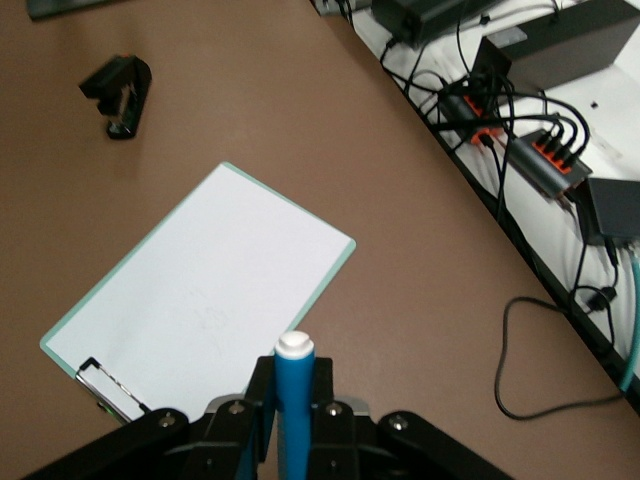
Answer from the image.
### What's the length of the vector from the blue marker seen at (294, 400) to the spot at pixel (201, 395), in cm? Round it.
28 cm

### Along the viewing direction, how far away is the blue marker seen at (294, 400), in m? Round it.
0.16 m

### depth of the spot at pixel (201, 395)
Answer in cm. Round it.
40 cm

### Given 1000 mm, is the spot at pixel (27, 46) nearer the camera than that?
yep

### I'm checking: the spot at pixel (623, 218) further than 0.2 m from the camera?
yep

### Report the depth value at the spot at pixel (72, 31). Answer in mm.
673 mm

